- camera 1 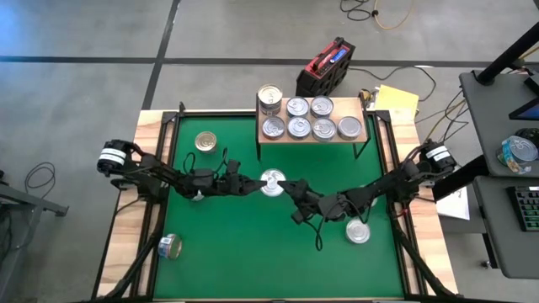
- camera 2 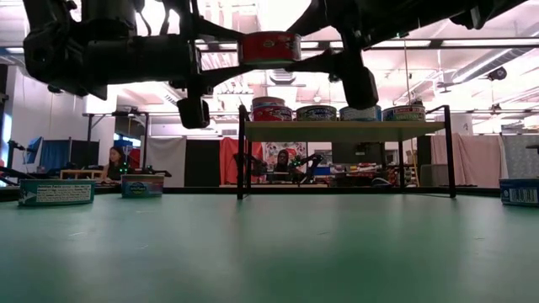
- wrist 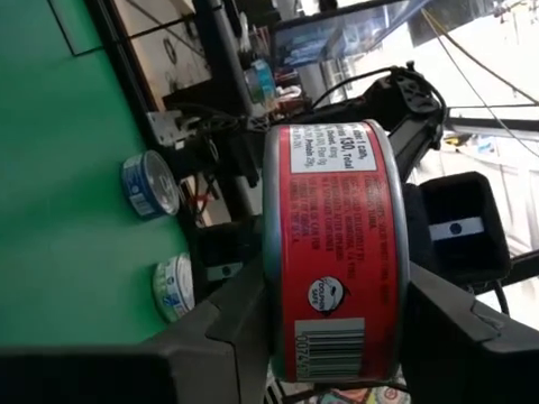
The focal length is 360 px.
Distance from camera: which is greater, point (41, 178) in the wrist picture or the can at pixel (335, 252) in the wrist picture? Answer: Point (41, 178) in the wrist picture
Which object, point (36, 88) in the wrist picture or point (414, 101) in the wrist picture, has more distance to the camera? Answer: Point (414, 101) in the wrist picture
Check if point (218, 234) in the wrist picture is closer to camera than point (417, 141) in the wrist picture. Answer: Yes
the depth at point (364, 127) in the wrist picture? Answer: 10.2 cm
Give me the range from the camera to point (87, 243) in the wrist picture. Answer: 33.9 cm
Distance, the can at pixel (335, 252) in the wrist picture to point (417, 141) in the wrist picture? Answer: 36.5 cm
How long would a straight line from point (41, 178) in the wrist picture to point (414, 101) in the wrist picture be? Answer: 40.1 cm
